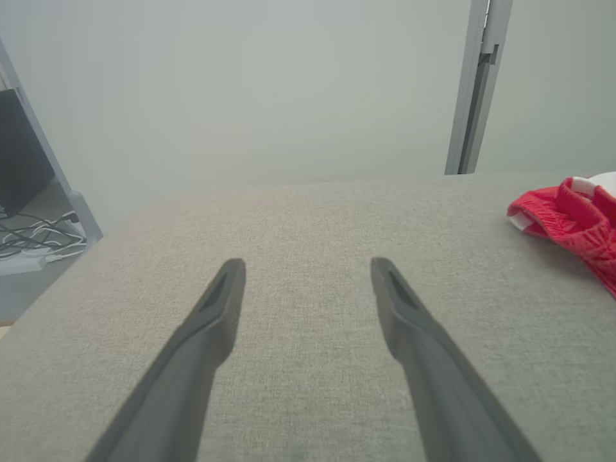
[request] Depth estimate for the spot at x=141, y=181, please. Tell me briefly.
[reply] Depth: 79.8 centimeters.
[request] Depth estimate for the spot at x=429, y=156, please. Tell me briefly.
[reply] Depth: 70.3 centimeters.
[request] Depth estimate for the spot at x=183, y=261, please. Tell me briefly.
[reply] Depth: 30.7 centimeters.
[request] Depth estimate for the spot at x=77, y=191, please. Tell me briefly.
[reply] Depth: 83.2 centimeters.
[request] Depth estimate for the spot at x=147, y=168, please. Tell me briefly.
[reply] Depth: 77.4 centimeters.
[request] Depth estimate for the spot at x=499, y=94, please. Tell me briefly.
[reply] Depth: 62.2 centimeters.
